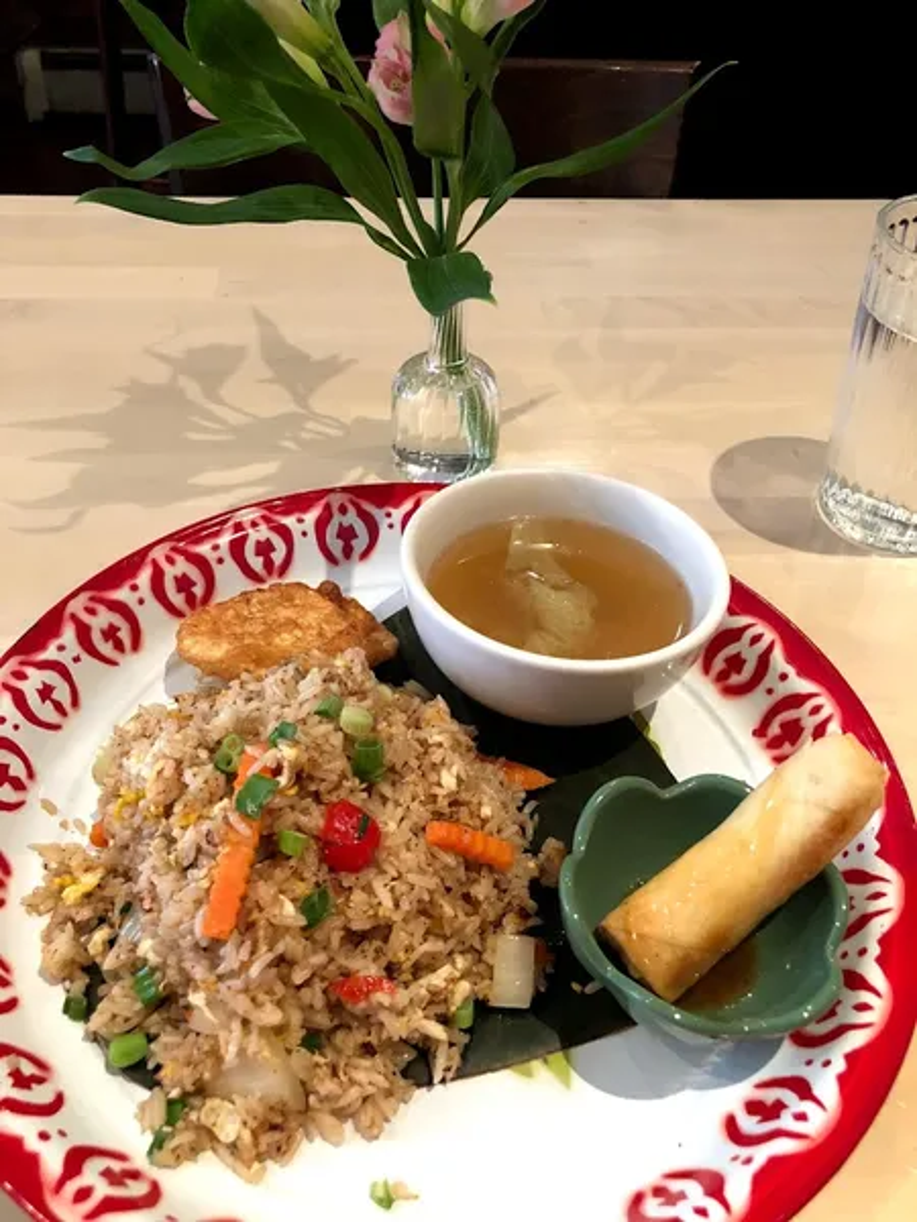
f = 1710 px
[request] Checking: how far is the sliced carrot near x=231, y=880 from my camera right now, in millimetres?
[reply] Roughly 483 millimetres
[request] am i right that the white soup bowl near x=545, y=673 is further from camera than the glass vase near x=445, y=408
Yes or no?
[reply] No
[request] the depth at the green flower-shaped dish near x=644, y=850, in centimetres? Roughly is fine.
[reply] Roughly 52 centimetres
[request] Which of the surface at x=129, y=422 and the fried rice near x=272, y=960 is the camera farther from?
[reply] The surface at x=129, y=422
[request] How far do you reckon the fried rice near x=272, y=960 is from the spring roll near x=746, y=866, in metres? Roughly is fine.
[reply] Roughly 0.14 metres
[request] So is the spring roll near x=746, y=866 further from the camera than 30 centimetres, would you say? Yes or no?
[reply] Yes
